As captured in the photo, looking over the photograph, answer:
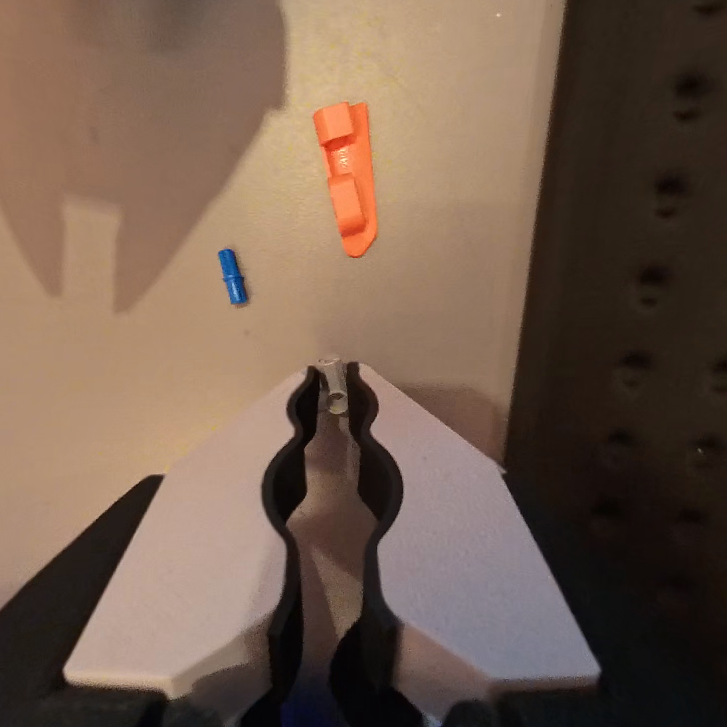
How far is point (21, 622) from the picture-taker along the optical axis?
2.49 inches

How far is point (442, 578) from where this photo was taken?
73 millimetres

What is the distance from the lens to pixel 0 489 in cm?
17.3

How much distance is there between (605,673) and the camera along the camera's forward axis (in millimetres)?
61

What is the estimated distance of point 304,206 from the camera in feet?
0.533

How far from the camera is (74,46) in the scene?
156 mm

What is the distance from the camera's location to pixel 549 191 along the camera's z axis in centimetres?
15.6

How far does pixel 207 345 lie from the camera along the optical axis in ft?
0.549

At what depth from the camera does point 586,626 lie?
0.067 m
